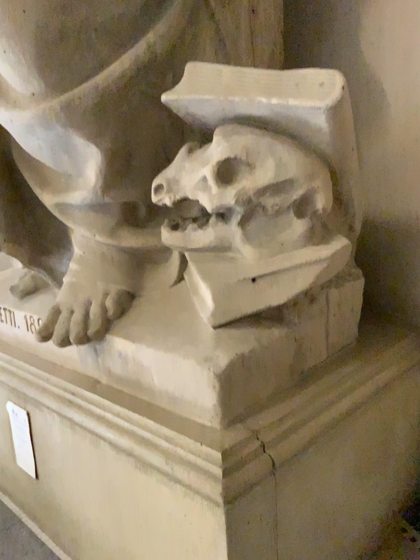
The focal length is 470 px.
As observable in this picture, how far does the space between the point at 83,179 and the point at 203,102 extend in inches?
14.6

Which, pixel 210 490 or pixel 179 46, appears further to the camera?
pixel 179 46

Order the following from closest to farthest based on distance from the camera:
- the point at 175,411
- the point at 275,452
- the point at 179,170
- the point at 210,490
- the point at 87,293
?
the point at 210,490 < the point at 275,452 < the point at 175,411 < the point at 179,170 < the point at 87,293

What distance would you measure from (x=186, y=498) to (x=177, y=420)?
15 centimetres

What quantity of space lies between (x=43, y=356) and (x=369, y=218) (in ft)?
3.69

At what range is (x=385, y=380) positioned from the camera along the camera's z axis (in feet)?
4.00

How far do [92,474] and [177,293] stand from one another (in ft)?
1.55

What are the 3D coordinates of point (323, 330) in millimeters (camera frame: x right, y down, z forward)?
(283, 130, 1174)

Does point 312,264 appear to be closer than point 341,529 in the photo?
Yes

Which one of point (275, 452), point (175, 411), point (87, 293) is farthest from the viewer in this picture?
point (87, 293)

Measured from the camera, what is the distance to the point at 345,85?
156cm

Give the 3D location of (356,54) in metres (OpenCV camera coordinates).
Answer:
(0.47, -0.73, 1.52)

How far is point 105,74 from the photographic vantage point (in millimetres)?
1038

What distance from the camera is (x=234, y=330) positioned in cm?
98

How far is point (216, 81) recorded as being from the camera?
0.96m

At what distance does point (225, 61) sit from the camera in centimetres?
133

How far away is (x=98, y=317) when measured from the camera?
1131 millimetres

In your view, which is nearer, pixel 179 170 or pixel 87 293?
pixel 179 170

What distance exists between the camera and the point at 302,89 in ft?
2.91

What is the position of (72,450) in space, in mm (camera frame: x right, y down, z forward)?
(-342, 425, 1156)

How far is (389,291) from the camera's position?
1.54 meters

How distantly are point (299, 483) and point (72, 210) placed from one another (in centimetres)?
85

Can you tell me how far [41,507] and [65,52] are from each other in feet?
4.00
